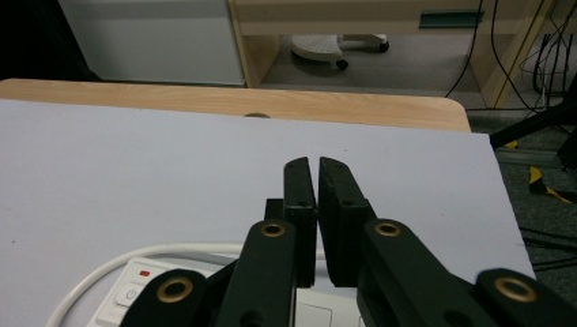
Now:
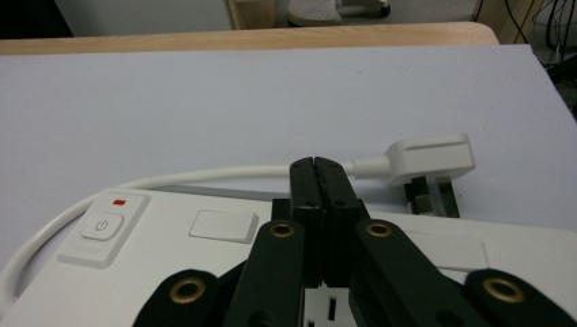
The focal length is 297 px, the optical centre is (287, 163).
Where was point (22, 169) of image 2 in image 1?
[55, 224]
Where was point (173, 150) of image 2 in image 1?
[185, 216]
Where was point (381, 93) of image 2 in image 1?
[362, 173]
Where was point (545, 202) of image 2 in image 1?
hidden
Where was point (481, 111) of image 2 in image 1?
[441, 198]
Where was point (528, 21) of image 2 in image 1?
[516, 67]
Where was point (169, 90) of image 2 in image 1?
[182, 153]
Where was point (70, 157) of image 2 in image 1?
[96, 215]
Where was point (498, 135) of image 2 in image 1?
[452, 223]
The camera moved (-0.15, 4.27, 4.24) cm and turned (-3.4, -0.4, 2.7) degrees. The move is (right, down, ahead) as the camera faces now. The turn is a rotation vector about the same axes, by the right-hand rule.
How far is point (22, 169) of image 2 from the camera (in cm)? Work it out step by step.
In image 1: (55, 224)
Lens distortion: small
Corrected for the turn = (55, 224) rotated by (3.4, 0.4, -2.7) degrees = (64, 216)
Shift in y = 216 − 169 = 47 px
Pixels from centre = 216 − 163 = 53 px
Depth = (focal length × move down − pixels from centre × move ahead) / shift = (297 × 4.27 − 53 × 4.24) / 47 = (1268.19 − 224.72) / 47 = 1043.47 / 47 = 22.2 cm
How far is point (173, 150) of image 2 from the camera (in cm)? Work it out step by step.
In image 1: (185, 216)
Lens distortion: small
Corrected for the turn = (185, 216) rotated by (3.4, 0.4, -2.7) degrees = (190, 203)
Shift in y = 203 − 150 = 53 px
Pixels from centre = 203 − 163 = 40 px
Depth = (focal length × move down − pixels from centre × move ahead) / shift = (297 × 4.27 − 40 × 4.24) / 53 = (1268.19 − 169.6) / 53 = 1098.59 / 53 = 20.7 cm
